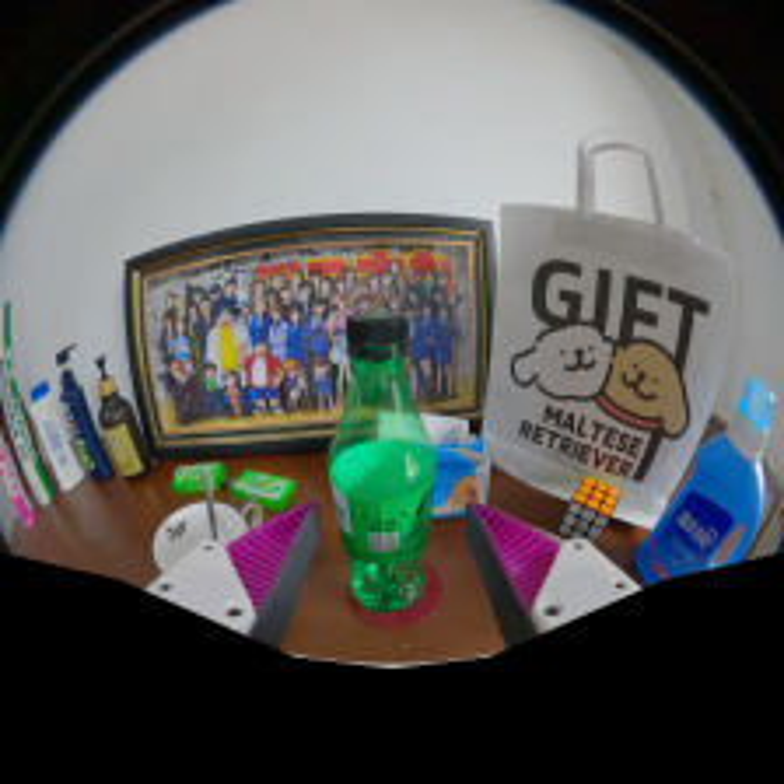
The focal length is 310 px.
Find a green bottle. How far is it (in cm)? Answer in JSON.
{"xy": [383, 456], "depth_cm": 15.2}
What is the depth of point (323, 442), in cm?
46.3
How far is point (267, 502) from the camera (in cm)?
34.0
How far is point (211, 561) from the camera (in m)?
0.081
